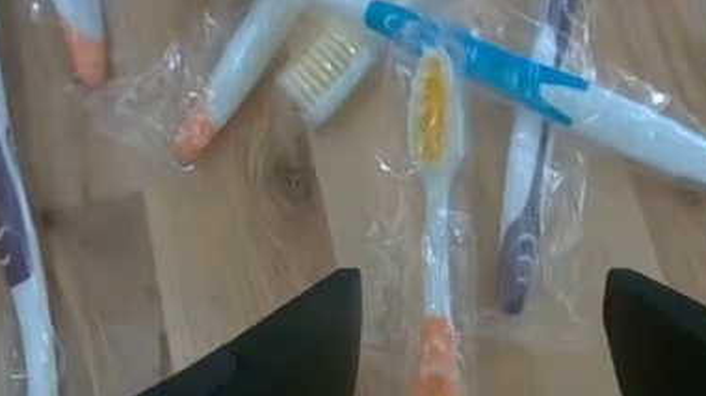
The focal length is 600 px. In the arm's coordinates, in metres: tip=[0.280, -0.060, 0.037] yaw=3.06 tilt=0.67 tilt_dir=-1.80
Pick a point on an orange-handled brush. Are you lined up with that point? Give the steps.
Orange-handled brush: at (433, 298)
Spot straight below the gripper: (457, 322)
Offset right in the image ≈ -0.007 m
Offset up in the image ≈ 0.006 m
Image right, in the arm's axes = (cos(yaw), sin(yaw)) = (cos(3.06), sin(3.06)) = (-0.997, 0.082)
Image up, in the arm's axes = (-sin(yaw), cos(yaw)) = (-0.082, -0.997)
Move = offset right × image right + offset up × image up = -0.007 × (-0.997, 0.082) + 0.006 × (-0.082, -0.997) = (0.006, -0.007) m
Goal = tip + move = (0.280, -0.060) + (0.006, -0.007) = (0.286, -0.067) m
Distance to move = √(0.006² + (-0.007)²) = 0.009 m
Lined up (within 0.02 m)? 0.009 < 0.02, so yes
